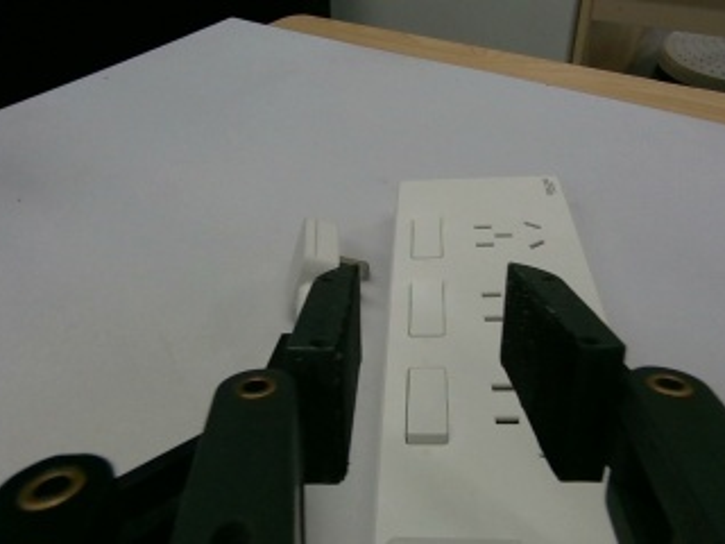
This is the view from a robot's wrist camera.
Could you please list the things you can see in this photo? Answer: I can see a white power strip, a white plug, a table with a pale surface, and the black fingers of a gripper.
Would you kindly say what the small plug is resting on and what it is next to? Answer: The plug is resting on the table, to the left of the power strip.
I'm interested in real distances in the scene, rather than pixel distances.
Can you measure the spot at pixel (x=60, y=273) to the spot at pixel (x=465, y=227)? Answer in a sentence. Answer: A string stretched from the spot at pixel (x=60, y=273) to the spot at pixel (x=465, y=227) would measure 22.4 centimetres.
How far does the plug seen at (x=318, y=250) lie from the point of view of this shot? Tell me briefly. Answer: The plug seen at (x=318, y=250) sits 21.7 centimetres from the camera.
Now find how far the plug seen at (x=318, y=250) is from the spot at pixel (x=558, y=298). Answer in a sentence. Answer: The actual distance between the spot at pixel (x=558, y=298) and the plug seen at (x=318, y=250) is close to 14.4 centimetres.
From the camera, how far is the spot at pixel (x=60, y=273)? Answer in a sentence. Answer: The distance from the camera to the spot at pixel (x=60, y=273) is 28.3 centimetres.
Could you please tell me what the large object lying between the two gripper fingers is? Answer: A white power strip
